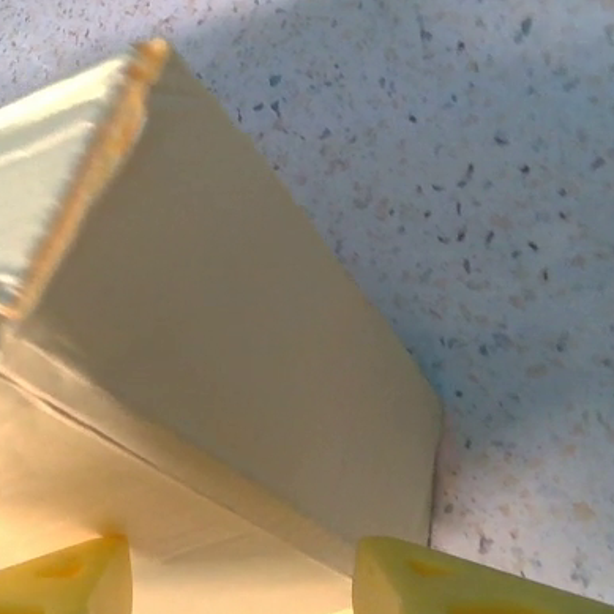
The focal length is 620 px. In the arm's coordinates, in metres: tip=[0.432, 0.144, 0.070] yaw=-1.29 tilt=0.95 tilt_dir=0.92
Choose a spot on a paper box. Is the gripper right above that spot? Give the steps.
Paper box: pixel (188, 387)
Where the gripper would land: (240, 567)
Gap right in the picture ≈ 0.014 m (measured in the arm's xy plane; from this camera angle, the point appears left of the landing spot)
Gap up in the picture ≈ 0.022 m
Picture right, in the arm's axes = (cos(yaw), sin(yaw)) = (cos(-1.29), sin(-1.29)) = (0.277, -0.961)
Picture up, in the arm's axes = (-sin(yaw), cos(yaw)) = (0.961, 0.277)
Move = gap right × picture right + gap up × picture up = 0.014 × (0.277, -0.961) + 0.022 × (0.961, 0.277) = (0.025, -0.007) m
Target = tip + move = (0.432, 0.144) + (0.025, -0.007) = (0.457, 0.137) m
Length of the move = √(0.025² + (-0.007)²) = 0.026 m
Lined up (within 0.02 m)? 0.026 ≥ 0.02, so no
